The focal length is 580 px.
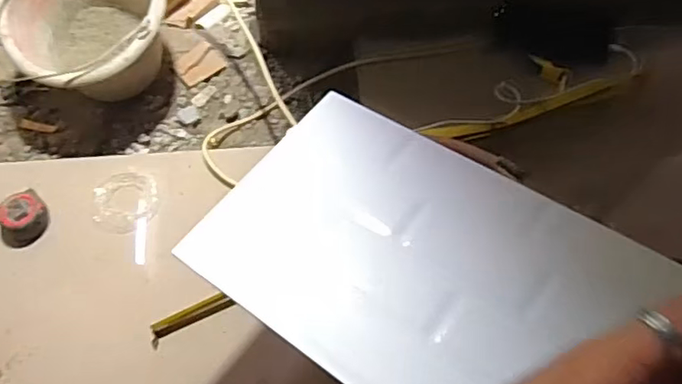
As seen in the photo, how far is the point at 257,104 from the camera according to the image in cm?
90.0

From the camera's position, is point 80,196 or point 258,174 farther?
point 80,196

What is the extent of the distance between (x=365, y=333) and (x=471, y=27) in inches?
22.64

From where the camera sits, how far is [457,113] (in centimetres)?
95.7

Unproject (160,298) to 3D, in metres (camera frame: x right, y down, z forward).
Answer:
(-0.230, 0.136, 0.714)

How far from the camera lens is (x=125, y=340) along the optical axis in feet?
2.239

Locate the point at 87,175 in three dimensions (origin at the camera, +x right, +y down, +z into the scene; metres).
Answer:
(-0.355, -0.023, 0.780)

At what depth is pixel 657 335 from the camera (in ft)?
0.752

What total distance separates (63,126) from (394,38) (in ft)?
1.796

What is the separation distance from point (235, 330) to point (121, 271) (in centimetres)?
17.6

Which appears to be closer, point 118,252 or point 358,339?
point 358,339

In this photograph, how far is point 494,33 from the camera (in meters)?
0.901

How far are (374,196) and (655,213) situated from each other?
3.156 feet

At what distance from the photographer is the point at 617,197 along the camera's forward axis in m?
1.324

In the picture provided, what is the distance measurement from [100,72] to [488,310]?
587 mm

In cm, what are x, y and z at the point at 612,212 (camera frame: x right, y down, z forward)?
(60.1, 4.6, 135.7)

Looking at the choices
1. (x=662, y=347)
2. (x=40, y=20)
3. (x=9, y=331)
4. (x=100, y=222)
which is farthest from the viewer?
(x=40, y=20)

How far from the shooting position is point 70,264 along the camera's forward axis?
0.726 m

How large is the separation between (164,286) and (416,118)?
18.96 inches

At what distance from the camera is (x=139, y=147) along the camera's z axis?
86.6 centimetres

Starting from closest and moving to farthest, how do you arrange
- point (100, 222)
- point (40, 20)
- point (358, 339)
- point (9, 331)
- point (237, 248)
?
point (358, 339) < point (237, 248) < point (9, 331) < point (100, 222) < point (40, 20)

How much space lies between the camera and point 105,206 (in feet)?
2.489

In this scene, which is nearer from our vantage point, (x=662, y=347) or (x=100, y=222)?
(x=662, y=347)
